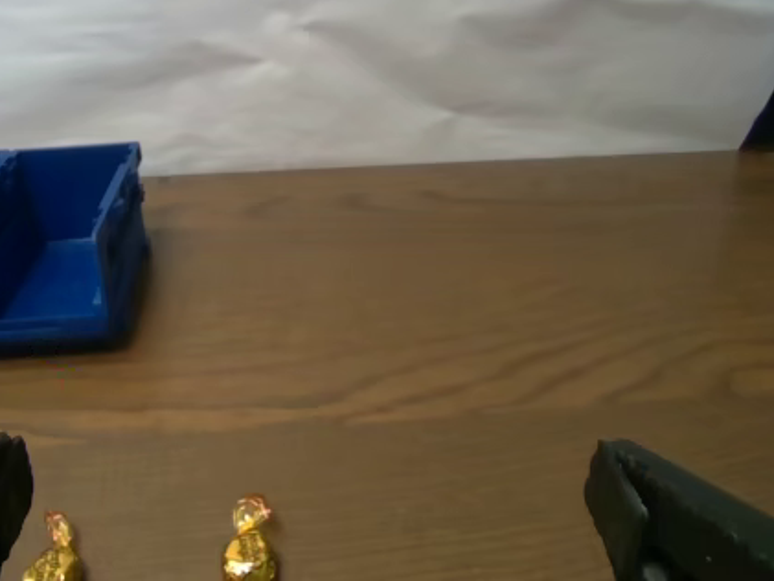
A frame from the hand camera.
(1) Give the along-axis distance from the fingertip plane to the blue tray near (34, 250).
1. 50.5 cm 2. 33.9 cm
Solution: 2.
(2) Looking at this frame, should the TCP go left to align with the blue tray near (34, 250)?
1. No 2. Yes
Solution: 2.
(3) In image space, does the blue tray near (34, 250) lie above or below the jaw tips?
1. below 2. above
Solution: 2.
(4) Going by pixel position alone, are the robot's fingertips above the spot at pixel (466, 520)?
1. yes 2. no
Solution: 1.
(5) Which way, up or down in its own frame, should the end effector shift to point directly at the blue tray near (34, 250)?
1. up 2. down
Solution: 2.
